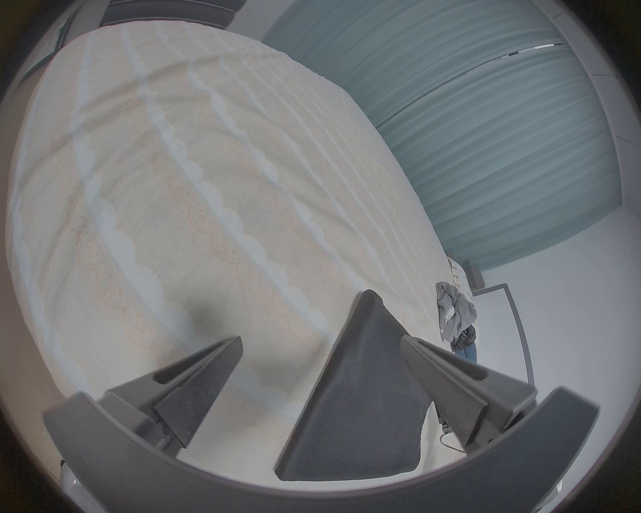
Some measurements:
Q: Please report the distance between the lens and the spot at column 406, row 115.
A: The depth is 102.8 centimeters.
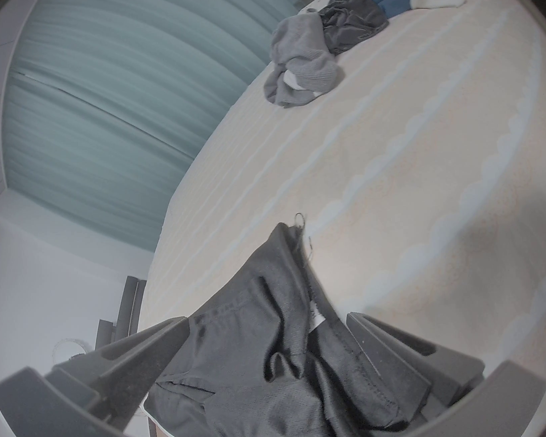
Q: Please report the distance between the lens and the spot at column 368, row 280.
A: The depth is 10.5 centimeters.
